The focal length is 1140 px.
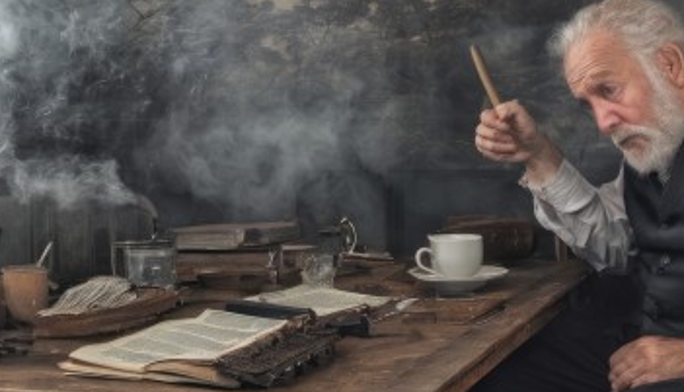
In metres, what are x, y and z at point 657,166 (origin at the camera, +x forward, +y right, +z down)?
(3.01, 0.84, -0.08)

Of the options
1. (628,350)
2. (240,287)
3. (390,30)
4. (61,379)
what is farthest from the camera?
(390,30)

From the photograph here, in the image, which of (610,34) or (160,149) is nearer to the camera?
(610,34)

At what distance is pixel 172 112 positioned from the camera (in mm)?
5278

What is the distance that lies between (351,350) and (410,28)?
8.80 ft

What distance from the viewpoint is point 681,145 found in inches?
115

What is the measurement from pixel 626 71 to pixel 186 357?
1536mm

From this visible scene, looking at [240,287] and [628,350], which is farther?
[240,287]

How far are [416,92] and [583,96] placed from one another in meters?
1.84

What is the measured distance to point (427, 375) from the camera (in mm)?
2060

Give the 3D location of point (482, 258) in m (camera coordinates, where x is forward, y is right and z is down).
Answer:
(3.39, 0.42, 0.19)

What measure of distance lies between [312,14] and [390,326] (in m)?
2.62

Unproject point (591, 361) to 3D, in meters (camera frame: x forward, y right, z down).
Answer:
(3.25, 0.72, 0.48)

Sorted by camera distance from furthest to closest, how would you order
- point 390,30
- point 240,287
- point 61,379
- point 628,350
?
point 390,30
point 240,287
point 628,350
point 61,379

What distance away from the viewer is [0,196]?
4.99 meters

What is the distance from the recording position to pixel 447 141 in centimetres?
480

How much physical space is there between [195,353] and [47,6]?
3505 millimetres

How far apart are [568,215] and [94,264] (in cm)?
264

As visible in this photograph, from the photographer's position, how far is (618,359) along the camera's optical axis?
2.69 metres

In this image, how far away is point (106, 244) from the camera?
5.33m

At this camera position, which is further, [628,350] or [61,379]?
[628,350]

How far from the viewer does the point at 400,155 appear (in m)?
4.88

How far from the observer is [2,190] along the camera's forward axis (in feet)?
16.4
